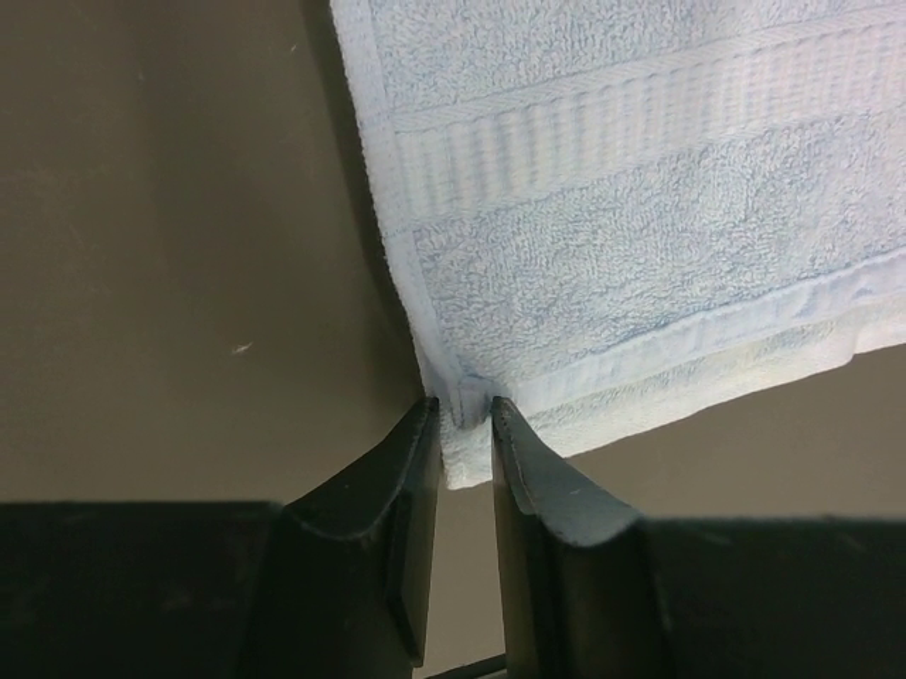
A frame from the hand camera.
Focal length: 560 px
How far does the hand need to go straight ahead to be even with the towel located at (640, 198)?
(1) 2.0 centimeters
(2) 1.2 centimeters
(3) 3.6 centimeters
3
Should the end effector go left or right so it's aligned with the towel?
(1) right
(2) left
1
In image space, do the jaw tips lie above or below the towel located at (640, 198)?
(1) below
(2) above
1
